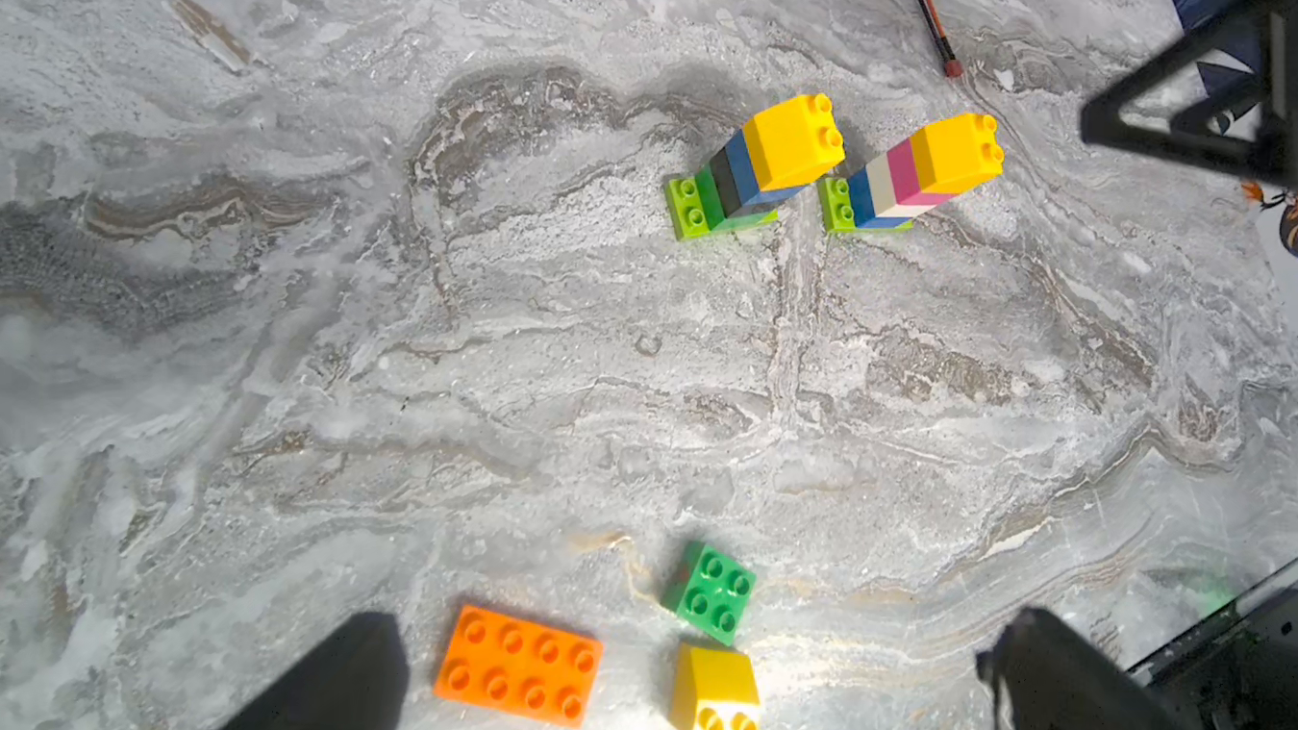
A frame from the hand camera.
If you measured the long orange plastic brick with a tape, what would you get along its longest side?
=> Around 6.1 cm.
